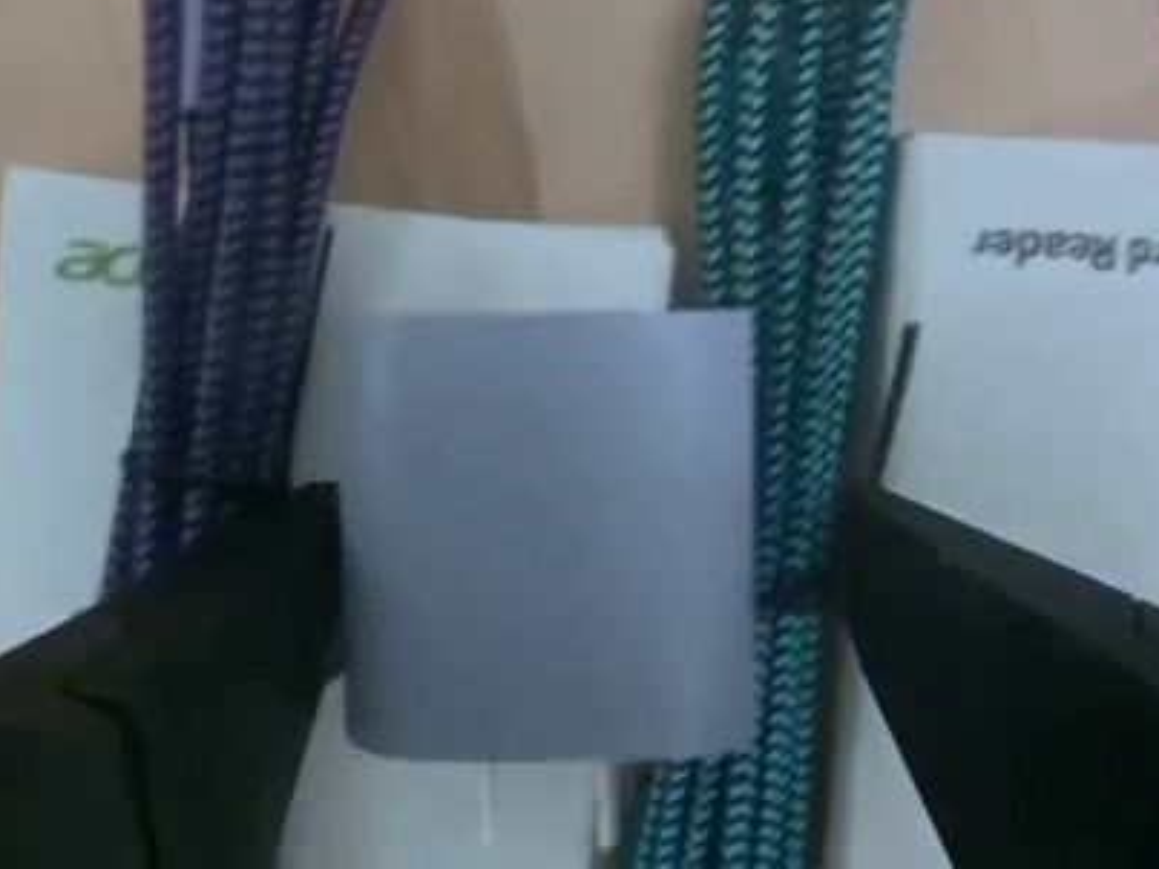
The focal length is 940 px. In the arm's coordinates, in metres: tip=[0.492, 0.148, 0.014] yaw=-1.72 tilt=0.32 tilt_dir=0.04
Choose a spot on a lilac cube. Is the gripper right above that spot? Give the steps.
Lilac cube: at (547, 528)
Where the gripper would land: (596, 513)
Offset right in the image ≈ -0.005 m
Offset up in the image ≈ 0.002 m
Image right, in the arm's axes = (cos(yaw), sin(yaw)) = (cos(-1.72), sin(-1.72)) = (-0.149, -0.989)
Image up, in the arm's axes = (-sin(yaw), cos(yaw)) = (0.989, -0.149)
Move = offset right × image right + offset up × image up = -0.005 × (-0.149, -0.989) + 0.002 × (0.989, -0.149) = (0.003, 0.005) m
Target = tip + move = (0.492, 0.148) + (0.003, 0.005) = (0.495, 0.153) m
Distance to move = √(0.003² + 0.005²) = 0.006 m
Lined up (within 0.02 m)? 0.006 < 0.02, so yes
